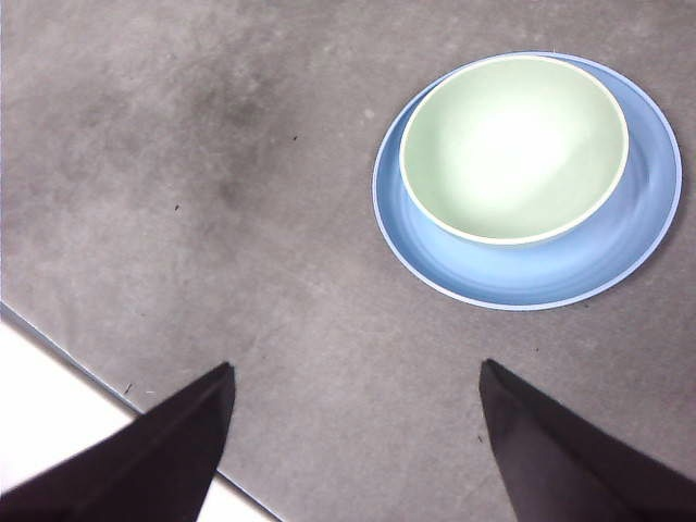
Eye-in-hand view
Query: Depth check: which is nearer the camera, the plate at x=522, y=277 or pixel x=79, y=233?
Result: the plate at x=522, y=277
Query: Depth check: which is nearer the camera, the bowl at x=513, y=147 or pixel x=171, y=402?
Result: pixel x=171, y=402
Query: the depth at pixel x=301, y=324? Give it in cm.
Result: 36.6 cm
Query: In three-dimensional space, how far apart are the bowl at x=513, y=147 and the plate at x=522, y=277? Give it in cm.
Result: 10.8 cm
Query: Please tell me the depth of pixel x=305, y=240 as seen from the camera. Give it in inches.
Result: 15.4 in
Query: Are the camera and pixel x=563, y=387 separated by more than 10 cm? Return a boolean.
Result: true
